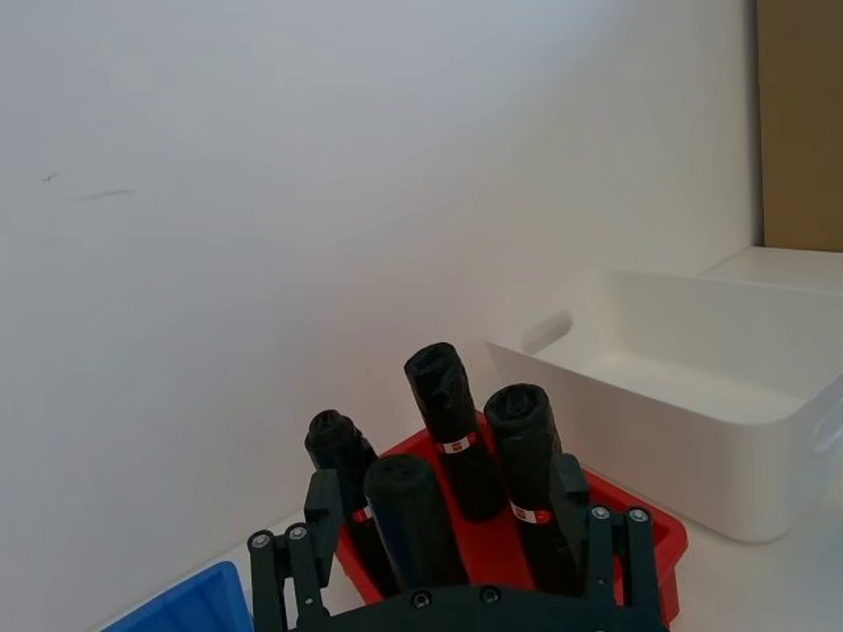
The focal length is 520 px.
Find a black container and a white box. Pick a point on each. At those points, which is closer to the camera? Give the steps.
Black container: pixel (435, 371), depth ~ 39.3 cm
White box: pixel (694, 387), depth ~ 53.4 cm
Depths: 39.3 < 53.4
Closer to the camera: black container
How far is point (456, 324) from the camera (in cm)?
59.5
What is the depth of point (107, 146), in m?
0.41
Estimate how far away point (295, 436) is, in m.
0.52
